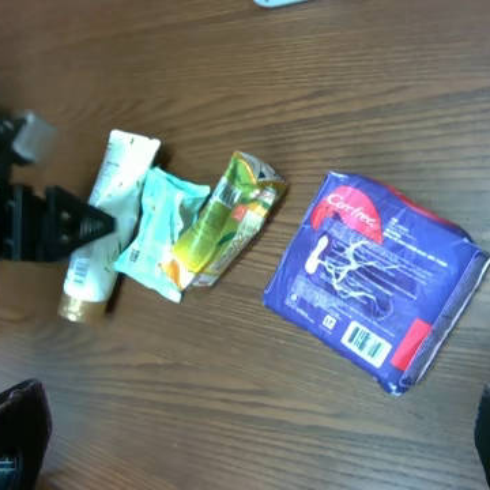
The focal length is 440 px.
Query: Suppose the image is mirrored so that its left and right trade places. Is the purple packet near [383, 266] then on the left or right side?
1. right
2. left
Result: 2
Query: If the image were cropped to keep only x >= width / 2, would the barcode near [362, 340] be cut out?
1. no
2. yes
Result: 1
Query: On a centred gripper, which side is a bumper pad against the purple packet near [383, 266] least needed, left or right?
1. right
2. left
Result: 2
